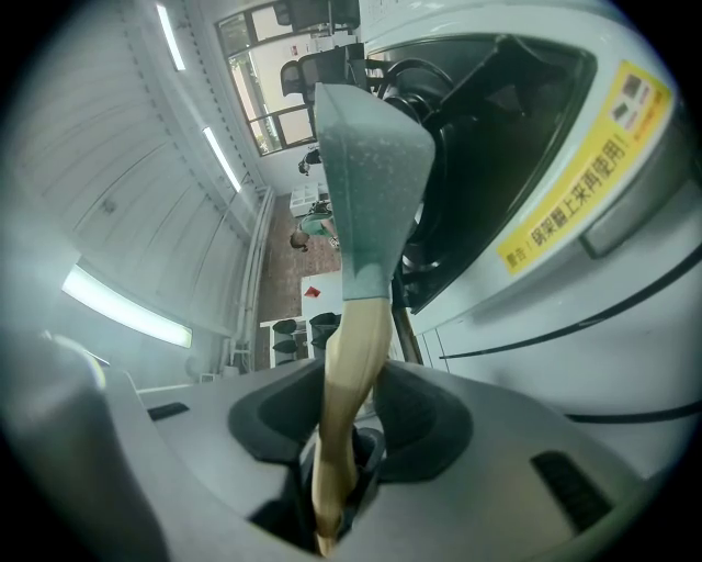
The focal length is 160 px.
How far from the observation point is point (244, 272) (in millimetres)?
2642

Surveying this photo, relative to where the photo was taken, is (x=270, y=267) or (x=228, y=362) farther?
(x=270, y=267)

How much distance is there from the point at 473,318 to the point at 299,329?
1.986 meters

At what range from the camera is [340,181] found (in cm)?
7.1

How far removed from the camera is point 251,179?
10.597 ft

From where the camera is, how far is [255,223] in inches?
125.76

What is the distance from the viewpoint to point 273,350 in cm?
147.8

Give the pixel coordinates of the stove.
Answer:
(516, 143)

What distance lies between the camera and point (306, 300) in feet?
5.892

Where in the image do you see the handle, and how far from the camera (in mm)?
[352, 362], 75 mm

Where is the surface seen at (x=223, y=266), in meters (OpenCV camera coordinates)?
(-1.949, -0.185, 2.142)

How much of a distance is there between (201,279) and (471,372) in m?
2.541

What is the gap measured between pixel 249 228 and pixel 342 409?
369.7 centimetres

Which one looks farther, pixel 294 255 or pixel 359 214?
pixel 294 255

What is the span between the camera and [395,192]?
73mm

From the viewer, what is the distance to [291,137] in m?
2.965

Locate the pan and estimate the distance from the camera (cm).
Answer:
(366, 165), 7.0 cm

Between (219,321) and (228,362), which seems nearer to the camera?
(228,362)

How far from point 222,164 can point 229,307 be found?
7.023ft

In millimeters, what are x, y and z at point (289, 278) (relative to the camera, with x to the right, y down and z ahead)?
(-1045, -2, 2652)
